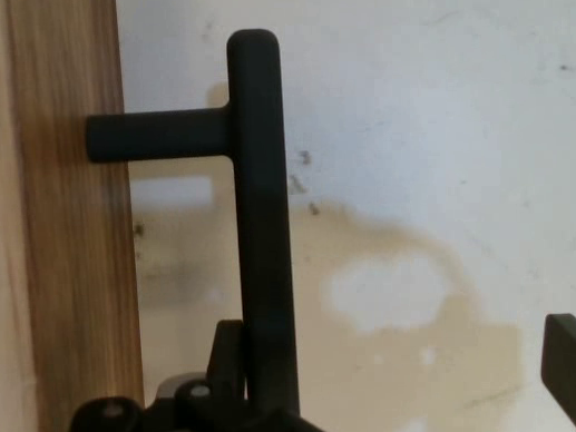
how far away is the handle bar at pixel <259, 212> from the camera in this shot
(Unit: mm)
191 millimetres
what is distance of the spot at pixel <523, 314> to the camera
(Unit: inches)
10.2 inches
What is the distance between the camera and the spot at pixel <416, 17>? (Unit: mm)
254 millimetres
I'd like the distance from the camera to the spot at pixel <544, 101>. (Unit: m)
0.255 metres
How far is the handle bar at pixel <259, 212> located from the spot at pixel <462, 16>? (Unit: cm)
12.0 centimetres
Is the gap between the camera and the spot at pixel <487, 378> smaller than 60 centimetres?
yes
